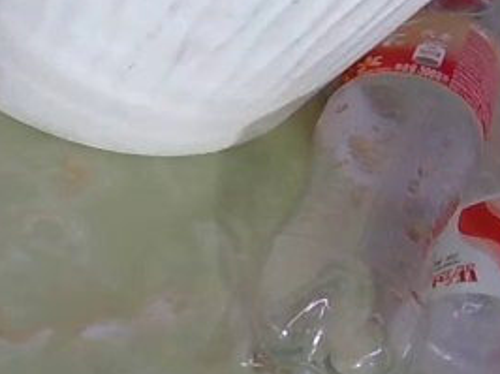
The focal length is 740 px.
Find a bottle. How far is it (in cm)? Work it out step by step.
Position in the image: (406, 121)
Edge pixels: (316, 146), (456, 200)
Size in pixels = sqrt((456 - 316)^2 + (200 - 146)^2) = 150 px
Actual size: about 5.2 cm
Depth = focal length * actual size / size in pixels = 740 * 5.2 / 150 = 25.7 cm
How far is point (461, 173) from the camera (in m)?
0.262
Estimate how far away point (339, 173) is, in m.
0.250
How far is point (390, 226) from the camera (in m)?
0.242
